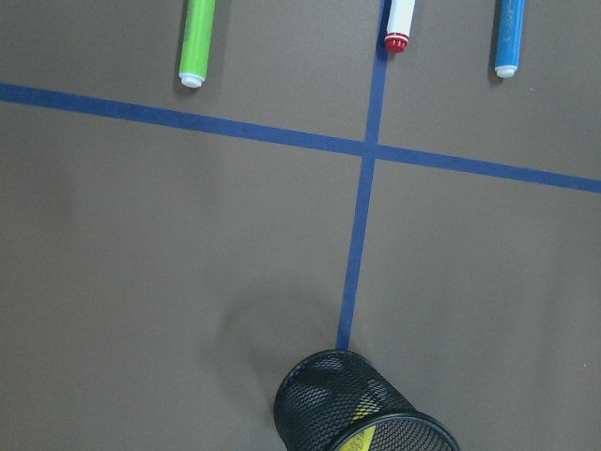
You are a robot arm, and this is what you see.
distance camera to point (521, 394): 36.2 cm
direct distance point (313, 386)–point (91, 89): 22.6 cm
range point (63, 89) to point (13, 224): 8.3 cm
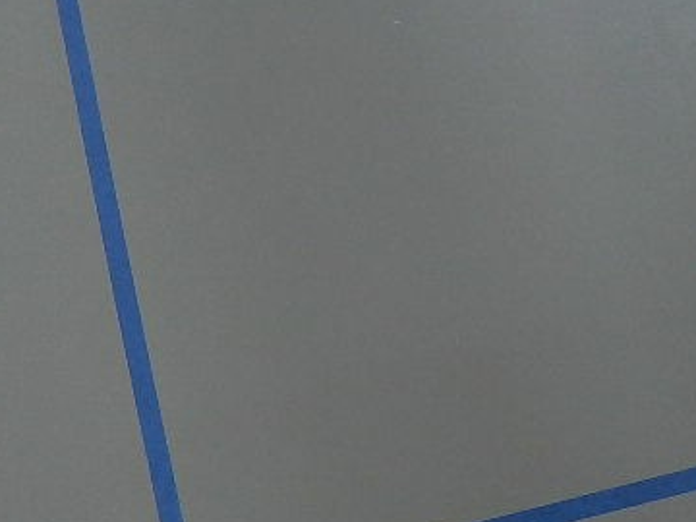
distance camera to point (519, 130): 43.5 cm
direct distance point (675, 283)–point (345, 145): 17.0 cm
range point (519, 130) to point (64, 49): 22.5 cm
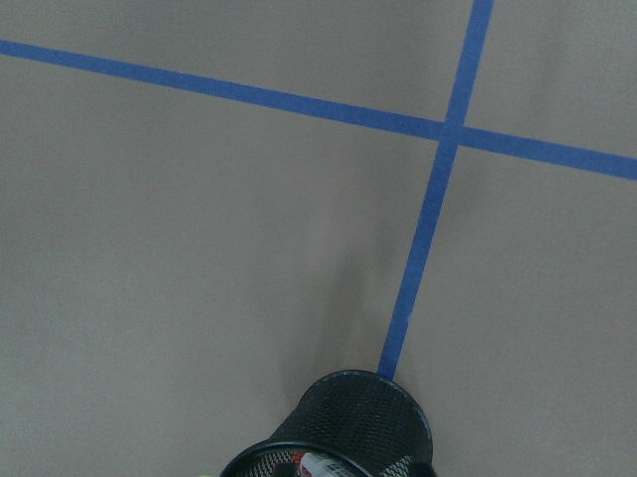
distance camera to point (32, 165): 33.3 cm
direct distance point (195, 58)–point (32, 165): 15.0 cm
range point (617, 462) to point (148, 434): 28.2 cm
